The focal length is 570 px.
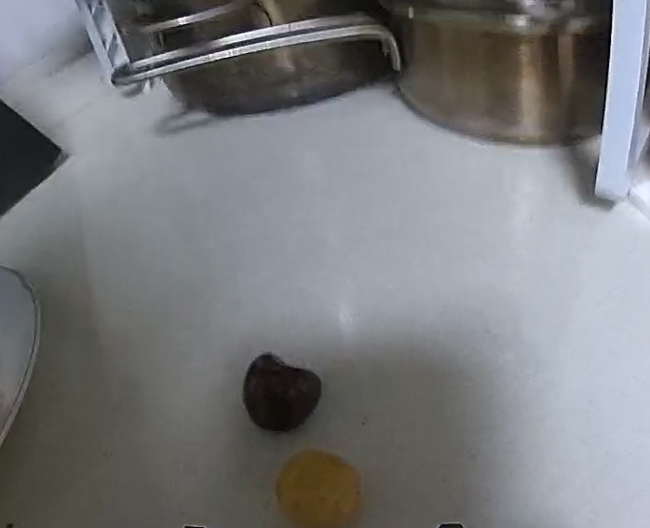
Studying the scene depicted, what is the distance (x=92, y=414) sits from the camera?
22.9 centimetres

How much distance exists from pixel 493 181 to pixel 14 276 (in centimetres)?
25.5

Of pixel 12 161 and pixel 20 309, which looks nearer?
pixel 20 309

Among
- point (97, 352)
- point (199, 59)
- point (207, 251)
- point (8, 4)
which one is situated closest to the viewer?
point (97, 352)

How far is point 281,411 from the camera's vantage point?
197 millimetres

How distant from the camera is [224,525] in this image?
0.598 ft

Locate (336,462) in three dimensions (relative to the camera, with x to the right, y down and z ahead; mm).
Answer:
(4, 62, 173)

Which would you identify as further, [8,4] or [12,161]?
[8,4]

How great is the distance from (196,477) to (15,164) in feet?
0.97

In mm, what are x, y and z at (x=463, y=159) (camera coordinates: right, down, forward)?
(77, -61, 316)

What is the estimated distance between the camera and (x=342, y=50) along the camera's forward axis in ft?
1.20

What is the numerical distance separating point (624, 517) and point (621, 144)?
155mm

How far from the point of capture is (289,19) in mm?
340

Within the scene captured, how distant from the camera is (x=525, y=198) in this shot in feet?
0.93

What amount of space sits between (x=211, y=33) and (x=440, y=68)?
0.473ft

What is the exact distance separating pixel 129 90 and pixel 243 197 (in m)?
0.24

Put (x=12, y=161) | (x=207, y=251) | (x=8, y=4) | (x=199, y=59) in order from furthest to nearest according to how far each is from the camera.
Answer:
(x=8, y=4)
(x=12, y=161)
(x=199, y=59)
(x=207, y=251)

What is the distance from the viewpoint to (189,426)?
216 mm

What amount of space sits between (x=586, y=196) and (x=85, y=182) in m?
0.32

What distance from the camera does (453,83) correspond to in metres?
0.31

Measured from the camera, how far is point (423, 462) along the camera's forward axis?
7.41 inches

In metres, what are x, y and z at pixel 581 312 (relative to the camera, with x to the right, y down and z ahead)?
(0.108, 0.017, 0.225)

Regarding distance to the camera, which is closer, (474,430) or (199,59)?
(474,430)
